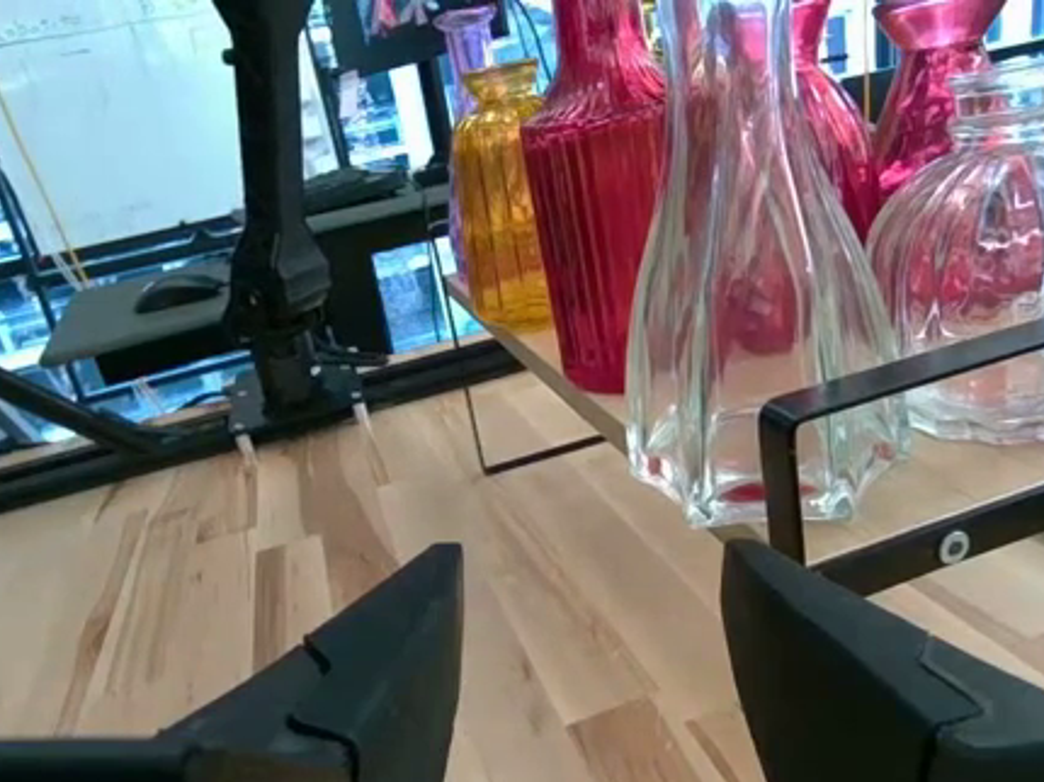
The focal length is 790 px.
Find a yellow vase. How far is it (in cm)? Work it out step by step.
Position in the image: (498, 234)
Edge pixels: (493, 67), (505, 327)
Apparent span = sqrt((505 - 493)^2 + (327 - 67)^2) = 260 px
Real span ≈ 11.2 cm
Depth = focal length * real span / apparent span = 790 * 11.2 / 260 = 34.0 cm
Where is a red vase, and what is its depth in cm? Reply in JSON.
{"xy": [596, 125], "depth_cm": 23.3}
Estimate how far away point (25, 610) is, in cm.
51.6
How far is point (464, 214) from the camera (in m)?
0.363
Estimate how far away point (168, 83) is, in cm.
304.5
